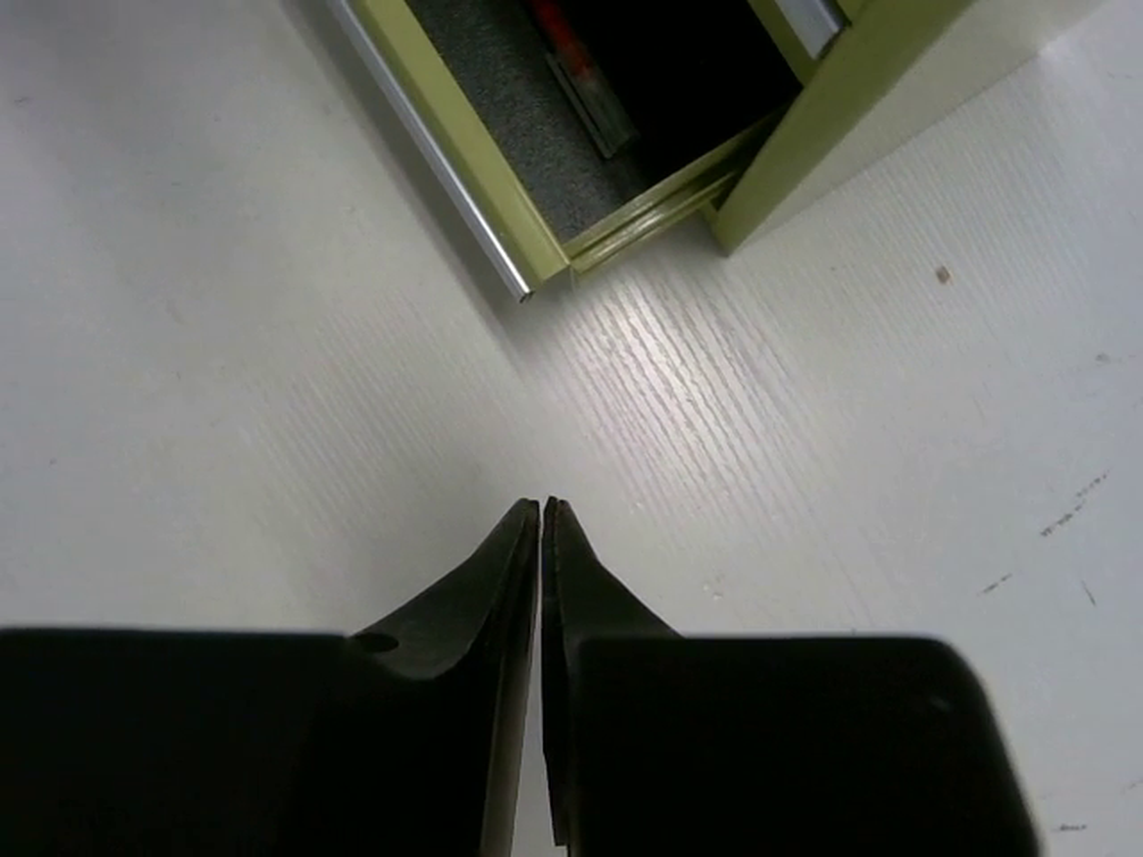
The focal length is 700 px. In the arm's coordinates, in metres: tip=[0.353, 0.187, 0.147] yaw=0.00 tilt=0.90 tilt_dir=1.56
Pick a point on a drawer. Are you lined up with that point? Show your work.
Drawer: pixel (724, 108)
Going straight down, the gripper lands at: (551, 484)
Offset right in the picture ≈ 0.061 m
Offset up in the picture ≈ 0.138 m
Picture right, in the arm's axes = (cos(yaw), sin(yaw)) = (cos(0.00), sin(0.00)) = (1.000, 0.000)
Picture up, in the arm's axes = (-sin(yaw), cos(yaw)) = (0.000, 1.000)
Move = offset right × picture right + offset up × picture up = 0.061 × (1.000, 0.000) + 0.138 × (0.000, 1.000) = (0.061, 0.138) m
Target = tip + move = (0.353, 0.187) + (0.061, 0.138) = (0.414, 0.325) m
Length of the move = √(0.061² + 0.138²) = 0.151 m
Lined up (within 0.02 m)? 0.151 ≥ 0.02, so no
